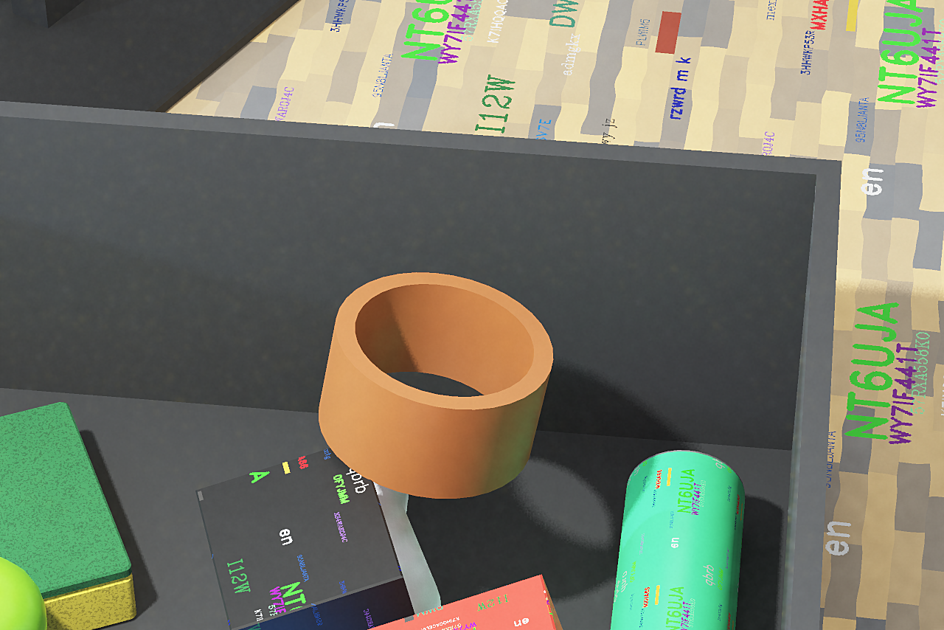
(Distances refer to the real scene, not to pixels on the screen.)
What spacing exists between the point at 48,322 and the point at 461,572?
0.230 metres

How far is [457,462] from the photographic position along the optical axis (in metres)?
1.306

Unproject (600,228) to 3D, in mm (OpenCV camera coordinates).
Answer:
(57, -38, 1402)

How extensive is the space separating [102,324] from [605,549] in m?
0.257

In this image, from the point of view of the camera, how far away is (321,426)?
4.389 ft

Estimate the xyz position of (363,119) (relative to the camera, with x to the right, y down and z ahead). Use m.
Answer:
(-0.057, -0.103, 1.669)

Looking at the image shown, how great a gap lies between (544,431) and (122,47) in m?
0.363

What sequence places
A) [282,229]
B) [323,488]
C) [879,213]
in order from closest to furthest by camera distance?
[323,488] < [282,229] < [879,213]

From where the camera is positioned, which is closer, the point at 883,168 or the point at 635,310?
the point at 635,310

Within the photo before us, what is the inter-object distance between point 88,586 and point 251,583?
4.70 inches

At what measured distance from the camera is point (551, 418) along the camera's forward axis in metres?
1.484

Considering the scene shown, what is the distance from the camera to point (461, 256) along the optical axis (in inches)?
56.01

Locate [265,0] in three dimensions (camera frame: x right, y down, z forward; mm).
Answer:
(-113, -171, 1730)

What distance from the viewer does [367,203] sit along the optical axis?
4.620 ft

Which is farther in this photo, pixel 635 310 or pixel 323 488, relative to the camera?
pixel 635 310

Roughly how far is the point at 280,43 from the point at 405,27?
6.9 cm

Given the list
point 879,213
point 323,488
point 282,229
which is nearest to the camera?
point 323,488

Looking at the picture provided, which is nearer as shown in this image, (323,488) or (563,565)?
(323,488)

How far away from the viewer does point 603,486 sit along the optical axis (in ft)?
4.798

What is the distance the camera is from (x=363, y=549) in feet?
4.224

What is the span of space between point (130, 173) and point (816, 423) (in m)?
0.346

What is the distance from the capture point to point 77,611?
4.544ft

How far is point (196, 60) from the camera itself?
5.546 ft
